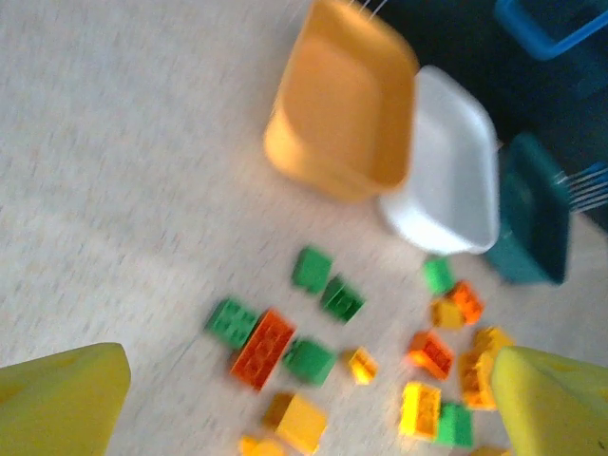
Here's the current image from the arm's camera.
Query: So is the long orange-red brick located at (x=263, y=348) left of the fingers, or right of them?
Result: left
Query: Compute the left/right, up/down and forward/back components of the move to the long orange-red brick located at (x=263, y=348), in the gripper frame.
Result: 1.5 in left, then 6.2 in down, then 6.4 in forward.
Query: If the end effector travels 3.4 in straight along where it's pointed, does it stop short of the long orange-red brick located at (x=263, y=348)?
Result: Yep.
